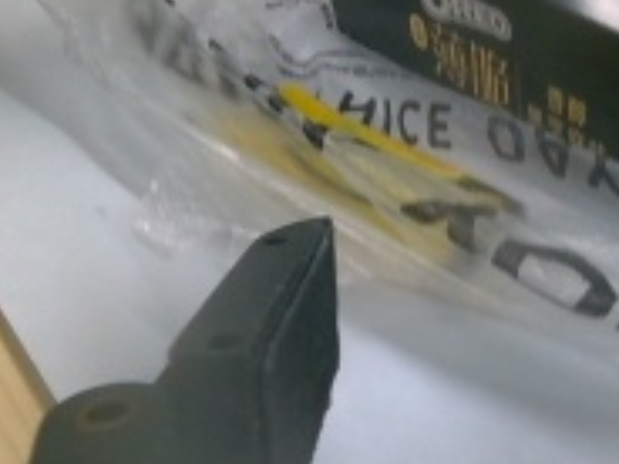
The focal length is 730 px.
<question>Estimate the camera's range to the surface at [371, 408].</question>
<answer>0.174 m from the camera.</answer>
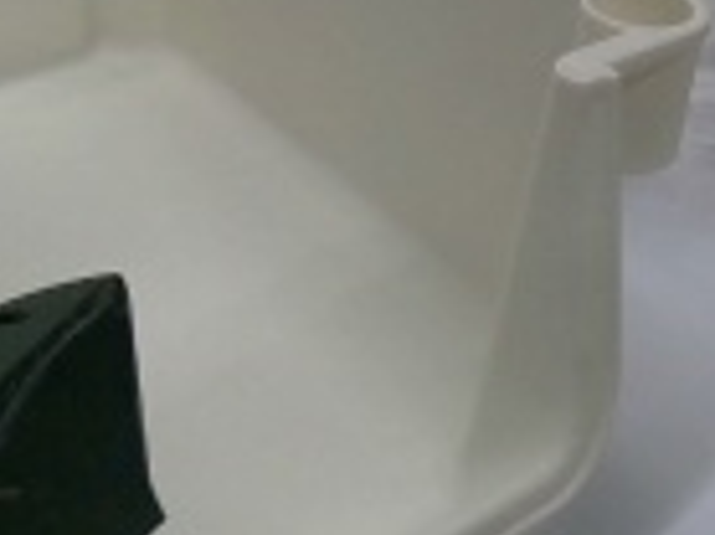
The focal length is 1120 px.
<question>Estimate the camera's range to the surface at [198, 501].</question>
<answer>0.191 m from the camera.</answer>
